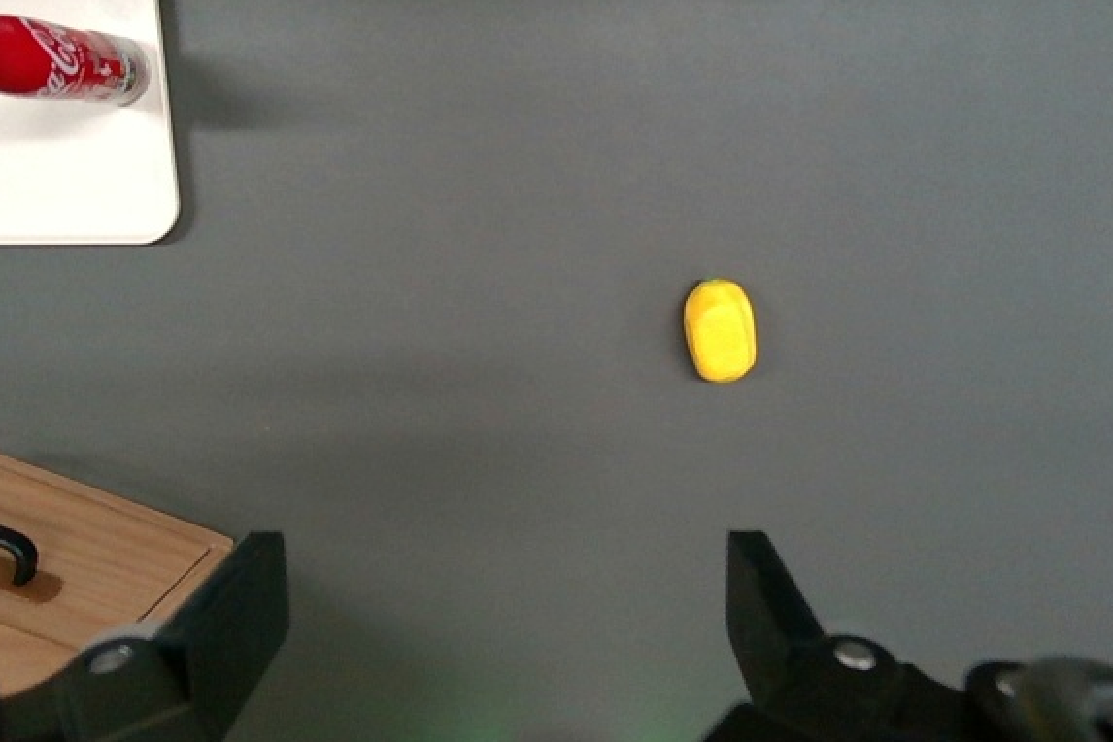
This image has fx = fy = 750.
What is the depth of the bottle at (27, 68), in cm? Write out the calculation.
Physical size ~ 4.9 cm
Opposite edges: (23, 98), (34, 21)
Apparent size = sqrt((34 - 23)**2 + (98 - 21)**2) = 78 px
Depth = focal length * physical size / apparent size = 750 * 4.9 / 78 = 47.1 cm
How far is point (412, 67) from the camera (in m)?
0.57
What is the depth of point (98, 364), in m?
0.62
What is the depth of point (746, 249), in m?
0.58
